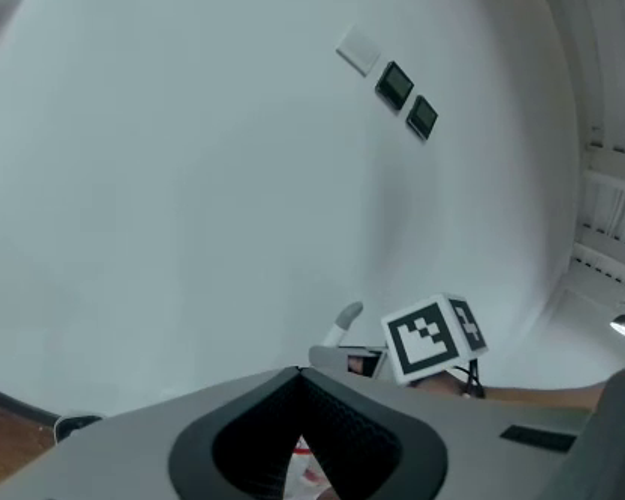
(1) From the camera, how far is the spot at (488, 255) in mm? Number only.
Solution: 987
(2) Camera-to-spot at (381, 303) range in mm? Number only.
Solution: 736
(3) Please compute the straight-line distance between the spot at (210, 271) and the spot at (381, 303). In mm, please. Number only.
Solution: 547
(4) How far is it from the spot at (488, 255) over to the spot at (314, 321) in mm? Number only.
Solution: 970
